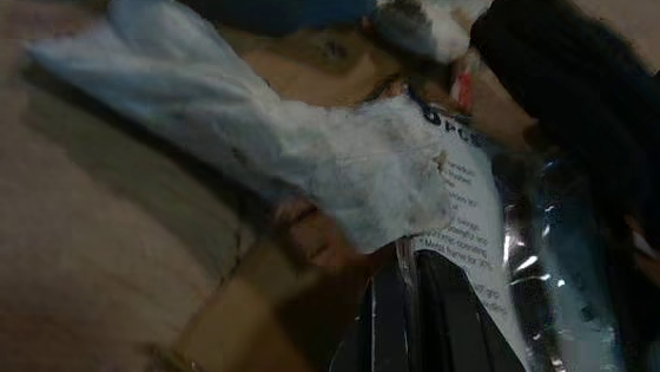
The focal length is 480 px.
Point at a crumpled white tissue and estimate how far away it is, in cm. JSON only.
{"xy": [291, 150], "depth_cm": 11.3}
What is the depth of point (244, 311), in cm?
12.8
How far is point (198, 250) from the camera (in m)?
0.134
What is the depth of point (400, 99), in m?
0.127
